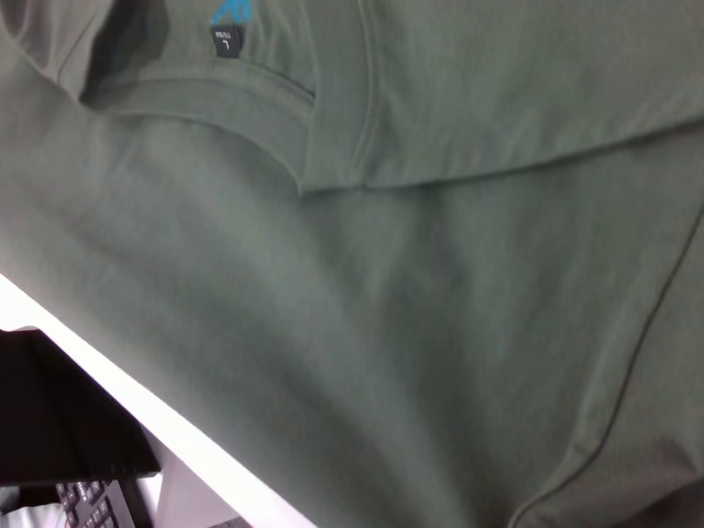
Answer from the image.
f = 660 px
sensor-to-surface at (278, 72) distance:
29 cm
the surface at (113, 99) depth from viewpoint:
36 cm
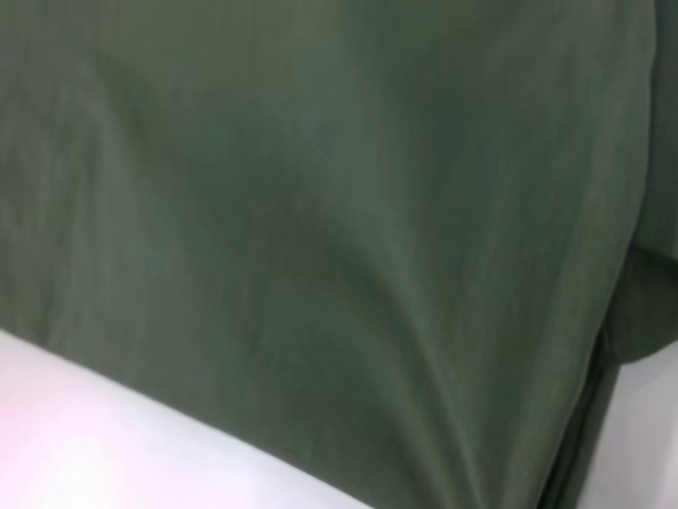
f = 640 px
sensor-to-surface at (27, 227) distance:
33 cm
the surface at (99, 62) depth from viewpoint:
31 cm
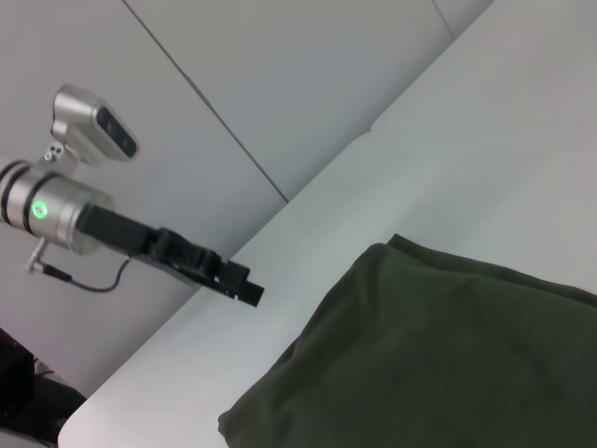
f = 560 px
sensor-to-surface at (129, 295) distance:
77 cm
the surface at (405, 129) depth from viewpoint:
75 cm
